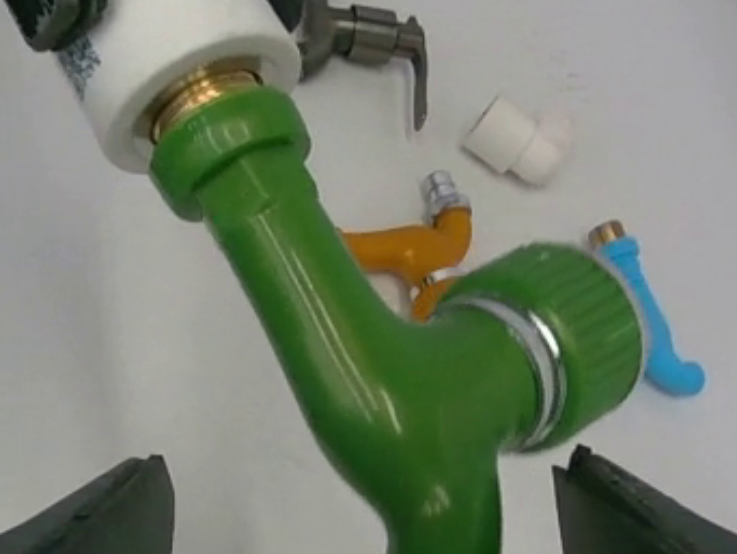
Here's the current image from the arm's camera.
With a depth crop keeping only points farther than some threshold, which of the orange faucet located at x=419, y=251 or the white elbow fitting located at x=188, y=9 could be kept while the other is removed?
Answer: The orange faucet
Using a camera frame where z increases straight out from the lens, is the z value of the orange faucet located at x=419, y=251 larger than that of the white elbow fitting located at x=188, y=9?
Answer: Yes
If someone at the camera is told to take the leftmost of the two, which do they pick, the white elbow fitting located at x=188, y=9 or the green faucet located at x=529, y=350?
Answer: The white elbow fitting
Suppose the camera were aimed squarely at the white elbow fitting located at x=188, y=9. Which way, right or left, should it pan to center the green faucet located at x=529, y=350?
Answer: Right
